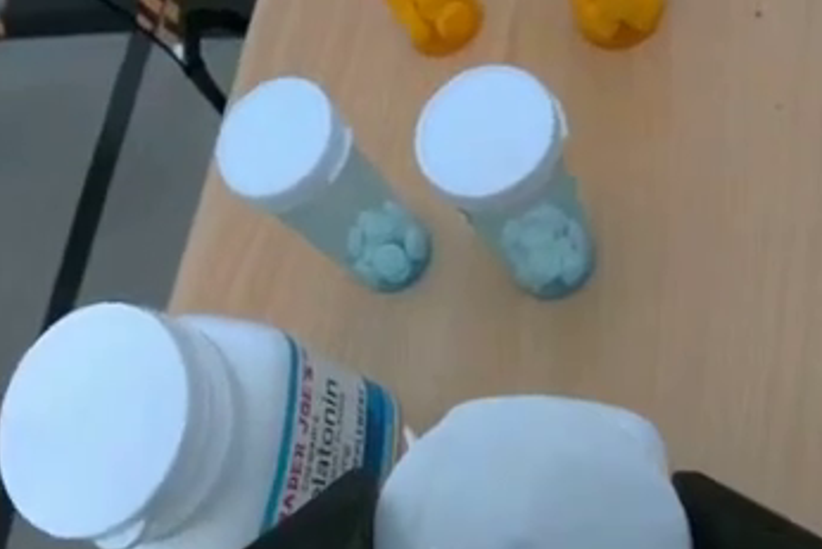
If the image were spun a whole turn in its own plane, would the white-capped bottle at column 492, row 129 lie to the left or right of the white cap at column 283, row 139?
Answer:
right
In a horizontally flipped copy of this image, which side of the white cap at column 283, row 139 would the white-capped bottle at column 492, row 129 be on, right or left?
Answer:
left
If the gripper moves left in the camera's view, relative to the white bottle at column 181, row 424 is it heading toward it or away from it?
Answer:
toward it
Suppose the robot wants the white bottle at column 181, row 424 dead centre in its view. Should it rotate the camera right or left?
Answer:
left
